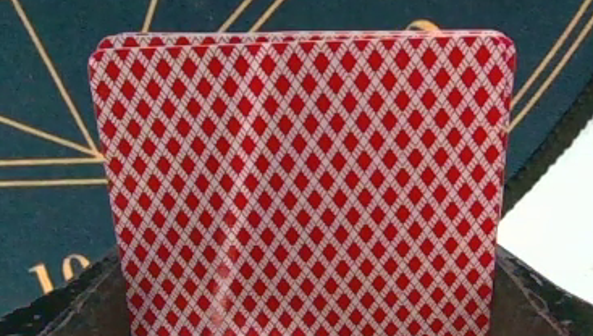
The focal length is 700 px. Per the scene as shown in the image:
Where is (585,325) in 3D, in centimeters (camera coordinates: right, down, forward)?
(3.9, 2.1, 9.2)

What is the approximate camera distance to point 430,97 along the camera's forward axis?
4.12 inches

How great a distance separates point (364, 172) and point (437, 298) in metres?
0.03

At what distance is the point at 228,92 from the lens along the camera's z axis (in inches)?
4.15

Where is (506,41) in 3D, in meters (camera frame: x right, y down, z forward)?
(0.031, -0.019, 0.102)

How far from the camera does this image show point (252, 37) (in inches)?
4.10

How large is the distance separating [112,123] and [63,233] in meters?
0.14

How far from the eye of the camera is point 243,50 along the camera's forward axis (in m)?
0.10

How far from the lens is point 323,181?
10.9 cm

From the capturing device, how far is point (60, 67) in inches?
8.82

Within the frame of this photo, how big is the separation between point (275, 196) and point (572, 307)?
1.85 inches

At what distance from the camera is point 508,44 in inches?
4.04

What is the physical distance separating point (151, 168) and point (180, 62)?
0.02 meters

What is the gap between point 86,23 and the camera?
0.22 m

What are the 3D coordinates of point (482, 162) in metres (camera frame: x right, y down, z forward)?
(0.029, -0.001, 0.108)

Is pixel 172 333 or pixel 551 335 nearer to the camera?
pixel 551 335

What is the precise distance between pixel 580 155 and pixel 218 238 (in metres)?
0.16

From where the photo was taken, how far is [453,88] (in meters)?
0.10

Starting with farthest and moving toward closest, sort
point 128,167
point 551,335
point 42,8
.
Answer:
point 42,8 → point 128,167 → point 551,335

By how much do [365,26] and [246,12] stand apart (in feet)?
0.12

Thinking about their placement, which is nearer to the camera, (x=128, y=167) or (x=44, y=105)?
(x=128, y=167)

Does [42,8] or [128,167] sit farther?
[42,8]

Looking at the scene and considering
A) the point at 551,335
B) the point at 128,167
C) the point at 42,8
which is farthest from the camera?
the point at 42,8
